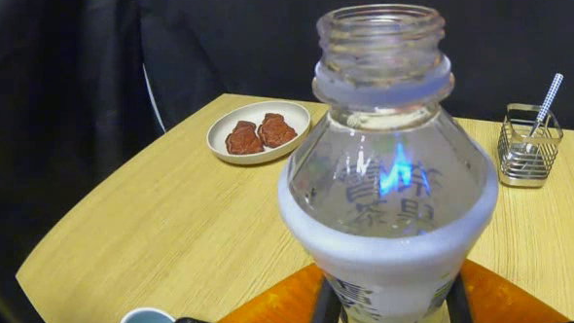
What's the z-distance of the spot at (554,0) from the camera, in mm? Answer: 309 millimeters.
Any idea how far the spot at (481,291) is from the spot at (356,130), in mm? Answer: 88 millimeters.
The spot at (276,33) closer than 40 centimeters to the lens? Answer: No.
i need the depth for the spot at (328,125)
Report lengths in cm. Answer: 8.4 centimeters.
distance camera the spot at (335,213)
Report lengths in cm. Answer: 7.8 centimeters.
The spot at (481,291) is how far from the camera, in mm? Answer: 96 millimeters.
